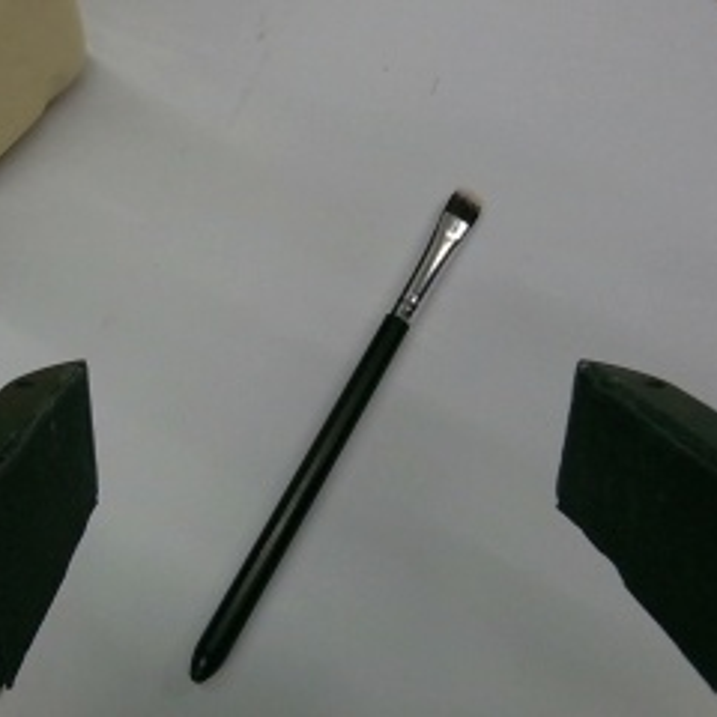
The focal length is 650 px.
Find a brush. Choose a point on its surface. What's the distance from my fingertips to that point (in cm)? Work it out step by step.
Where the fingertips would meet: at (321, 407), depth: about 11.2 cm
Brush: at (327, 440), depth: about 16.6 cm
Ahead = object depth - fingertip depth = 16.6 - 11.2 = 5.4 cm
Right of the fingertips: about 0.6 cm
Down from the fingertips: about 1.2 cm
Straight-line distance = sqrt(ahead^2 + right^2 + down^2) = sqrt(5.4^2 + 0.6^2 + 1.2^2) = 5.6 cm
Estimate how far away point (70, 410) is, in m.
0.090
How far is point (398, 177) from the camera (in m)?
0.203
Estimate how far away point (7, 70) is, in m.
0.182
